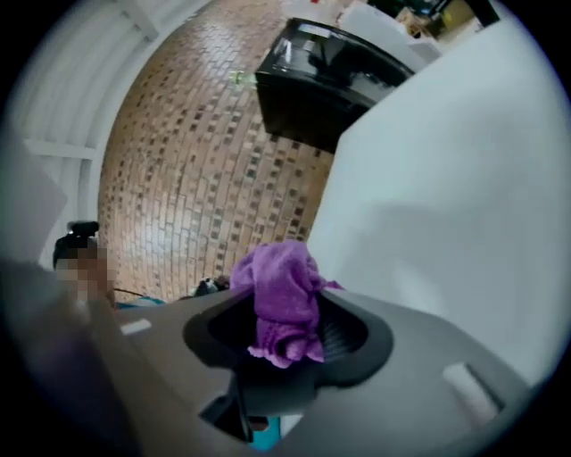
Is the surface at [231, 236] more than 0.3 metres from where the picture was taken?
yes

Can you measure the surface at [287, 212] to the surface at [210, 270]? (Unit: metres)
around 0.598 metres

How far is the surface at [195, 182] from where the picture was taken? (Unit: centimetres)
around 63.9 centimetres

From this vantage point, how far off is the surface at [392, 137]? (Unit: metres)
around 0.165 metres

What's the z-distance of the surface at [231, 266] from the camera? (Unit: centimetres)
around 75.4 centimetres

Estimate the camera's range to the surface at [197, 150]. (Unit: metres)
around 0.605 metres

